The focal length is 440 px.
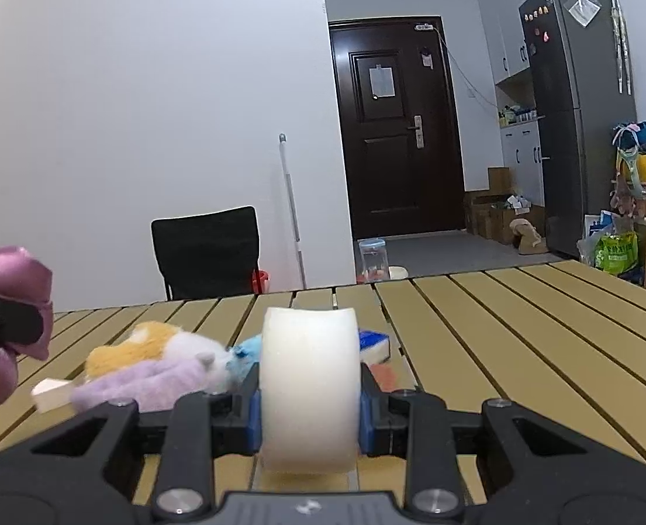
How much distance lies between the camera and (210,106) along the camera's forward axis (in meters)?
1.72

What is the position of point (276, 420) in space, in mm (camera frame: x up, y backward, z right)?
(-42, -110, -12)

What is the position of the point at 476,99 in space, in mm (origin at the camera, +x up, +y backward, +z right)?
(1584, -3843, 1500)

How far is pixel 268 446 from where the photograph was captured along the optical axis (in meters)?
0.11

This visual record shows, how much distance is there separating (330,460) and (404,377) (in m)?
0.25

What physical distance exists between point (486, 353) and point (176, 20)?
188.8 cm

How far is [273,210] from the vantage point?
1805 millimetres

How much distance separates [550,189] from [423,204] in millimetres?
1490

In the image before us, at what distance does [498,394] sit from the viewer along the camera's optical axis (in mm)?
297

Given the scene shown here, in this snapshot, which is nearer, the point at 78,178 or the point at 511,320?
the point at 511,320

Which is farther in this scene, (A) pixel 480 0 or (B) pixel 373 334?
(A) pixel 480 0

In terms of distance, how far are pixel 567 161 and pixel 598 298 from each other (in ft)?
7.72

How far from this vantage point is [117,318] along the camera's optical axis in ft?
2.02

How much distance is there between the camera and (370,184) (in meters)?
4.00

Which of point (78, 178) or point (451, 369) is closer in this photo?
point (451, 369)

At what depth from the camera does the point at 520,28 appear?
9.718 ft

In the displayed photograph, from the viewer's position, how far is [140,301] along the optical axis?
73.66 inches
